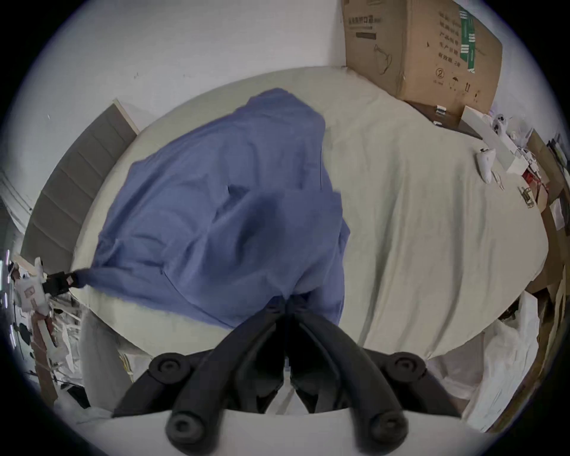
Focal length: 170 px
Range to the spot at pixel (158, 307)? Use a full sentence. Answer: In this image, the depth of the spot at pixel (158, 307) is roughly 7 inches.
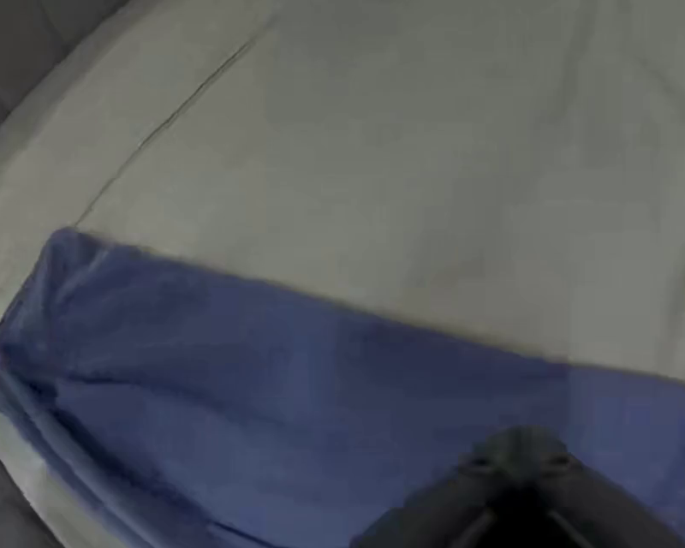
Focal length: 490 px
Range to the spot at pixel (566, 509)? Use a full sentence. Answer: In this image, the depth of the spot at pixel (566, 509) is roughly 3 inches.
